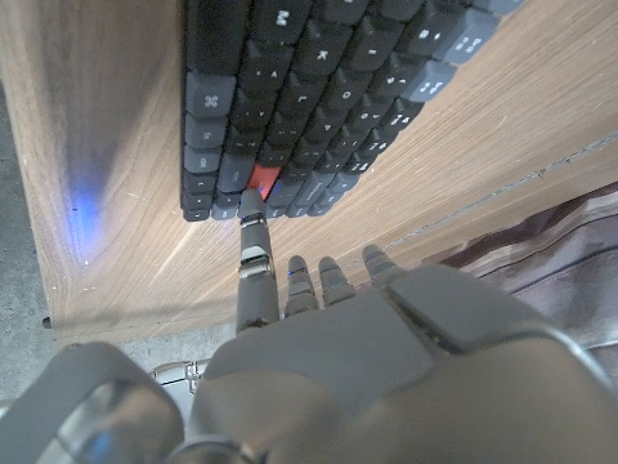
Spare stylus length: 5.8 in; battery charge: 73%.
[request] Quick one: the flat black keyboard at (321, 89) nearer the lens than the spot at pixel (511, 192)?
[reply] yep
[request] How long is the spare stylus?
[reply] 5.8 in
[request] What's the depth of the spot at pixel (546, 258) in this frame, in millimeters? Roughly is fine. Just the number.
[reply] 572
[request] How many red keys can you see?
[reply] There is one red key.
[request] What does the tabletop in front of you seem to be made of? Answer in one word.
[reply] Wood
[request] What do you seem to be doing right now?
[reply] I seem to be pressing a key on a keyboard with one finger.
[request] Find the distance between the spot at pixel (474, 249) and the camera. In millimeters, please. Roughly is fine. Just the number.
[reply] 662
